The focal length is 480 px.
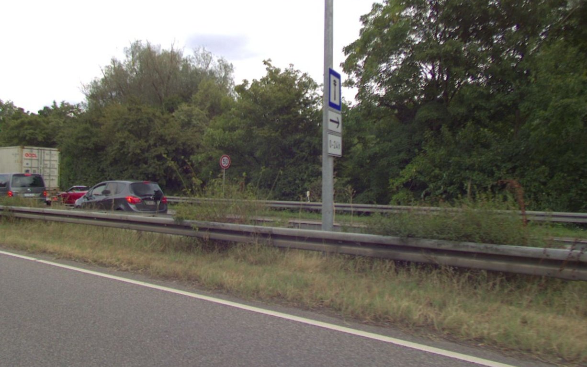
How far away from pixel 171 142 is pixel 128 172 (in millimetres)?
4405

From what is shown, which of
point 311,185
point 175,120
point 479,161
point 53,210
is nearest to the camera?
point 53,210

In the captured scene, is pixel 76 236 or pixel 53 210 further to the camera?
pixel 53 210

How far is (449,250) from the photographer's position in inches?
233

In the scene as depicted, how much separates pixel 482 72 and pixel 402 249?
19.9 meters

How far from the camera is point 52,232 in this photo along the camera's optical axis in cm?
1179

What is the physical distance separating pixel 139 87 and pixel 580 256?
2177 inches

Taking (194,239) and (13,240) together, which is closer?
(194,239)

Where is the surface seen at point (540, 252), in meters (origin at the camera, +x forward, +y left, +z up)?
(5.34, -2.58, -0.70)

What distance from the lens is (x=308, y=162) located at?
28.2 meters

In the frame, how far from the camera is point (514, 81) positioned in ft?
73.6

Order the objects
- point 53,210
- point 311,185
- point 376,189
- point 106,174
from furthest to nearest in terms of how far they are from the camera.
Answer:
point 106,174, point 376,189, point 311,185, point 53,210

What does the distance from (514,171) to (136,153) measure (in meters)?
26.0

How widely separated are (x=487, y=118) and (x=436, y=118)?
2.31m

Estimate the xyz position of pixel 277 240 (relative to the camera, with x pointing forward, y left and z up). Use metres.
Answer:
(7.45, 0.27, -0.85)

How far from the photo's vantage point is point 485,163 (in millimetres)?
22009

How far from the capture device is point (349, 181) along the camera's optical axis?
2979 centimetres

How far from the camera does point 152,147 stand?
37412mm

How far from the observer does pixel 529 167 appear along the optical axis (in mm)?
21548

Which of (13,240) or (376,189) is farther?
(376,189)

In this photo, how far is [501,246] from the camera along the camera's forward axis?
5.55 metres

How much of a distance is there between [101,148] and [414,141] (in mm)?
28671

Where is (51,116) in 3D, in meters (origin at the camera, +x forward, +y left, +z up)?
(63.01, 33.45, 9.07)
